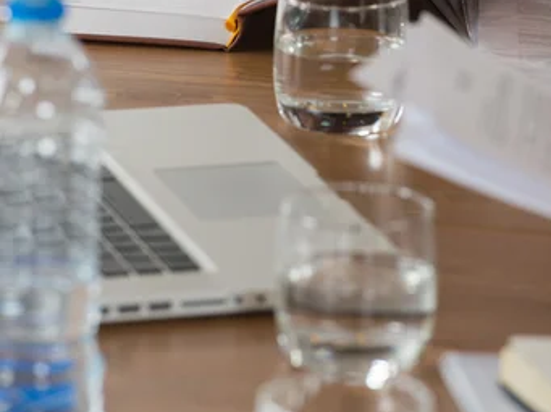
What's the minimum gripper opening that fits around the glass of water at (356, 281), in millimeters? For the glass of water at (356, 281), the width is 83 millimeters.
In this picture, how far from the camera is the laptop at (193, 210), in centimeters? In this image, the depth of the laptop at (193, 210) is roughly 139.1 centimeters.
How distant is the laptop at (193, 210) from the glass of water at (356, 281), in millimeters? From the glass of water at (356, 281) to the laptop at (193, 210) it is 188 millimeters.
